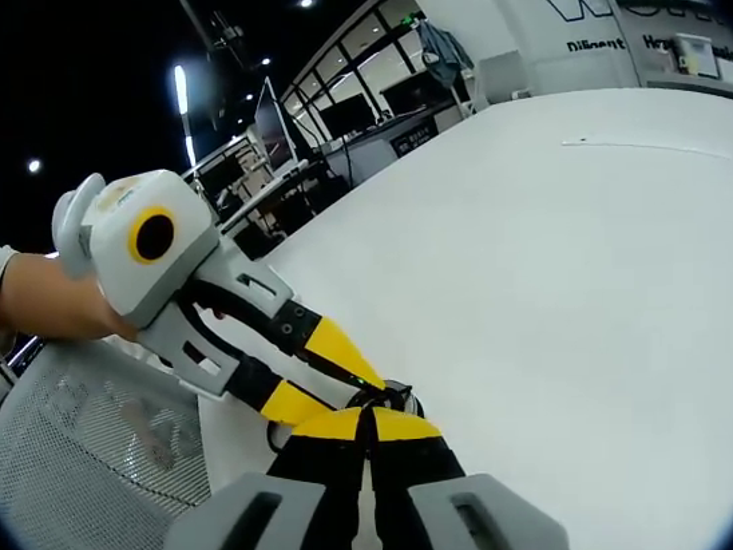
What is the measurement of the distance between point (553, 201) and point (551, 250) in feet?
0.27

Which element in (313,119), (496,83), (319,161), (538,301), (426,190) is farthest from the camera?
(313,119)

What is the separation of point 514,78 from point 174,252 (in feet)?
7.81

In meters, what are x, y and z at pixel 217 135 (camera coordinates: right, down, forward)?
(-2.429, -2.295, 3.788)

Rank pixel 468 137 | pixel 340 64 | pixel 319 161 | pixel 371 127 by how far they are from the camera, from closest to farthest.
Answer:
pixel 468 137 < pixel 319 161 < pixel 371 127 < pixel 340 64

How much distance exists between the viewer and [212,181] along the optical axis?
3012 millimetres

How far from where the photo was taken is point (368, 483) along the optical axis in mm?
116

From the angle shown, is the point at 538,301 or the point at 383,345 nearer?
the point at 538,301

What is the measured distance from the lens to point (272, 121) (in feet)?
2.10

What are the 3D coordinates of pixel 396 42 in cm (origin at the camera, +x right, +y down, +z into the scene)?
(39.6, -284.5, 259.4)

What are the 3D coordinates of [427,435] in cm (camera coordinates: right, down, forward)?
(2.0, 5.2, 8.0)

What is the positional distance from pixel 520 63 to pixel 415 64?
1665 millimetres

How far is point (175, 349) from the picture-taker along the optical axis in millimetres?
121

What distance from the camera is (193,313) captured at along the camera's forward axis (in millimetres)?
146

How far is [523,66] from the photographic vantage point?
142.5cm

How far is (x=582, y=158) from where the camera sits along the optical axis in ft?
0.84

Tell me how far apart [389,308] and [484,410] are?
4.79 inches

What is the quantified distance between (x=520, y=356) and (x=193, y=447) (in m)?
0.28

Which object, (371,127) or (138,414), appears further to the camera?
(371,127)

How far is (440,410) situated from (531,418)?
4.9 centimetres

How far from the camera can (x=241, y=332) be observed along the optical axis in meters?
0.33

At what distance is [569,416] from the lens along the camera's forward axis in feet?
0.30
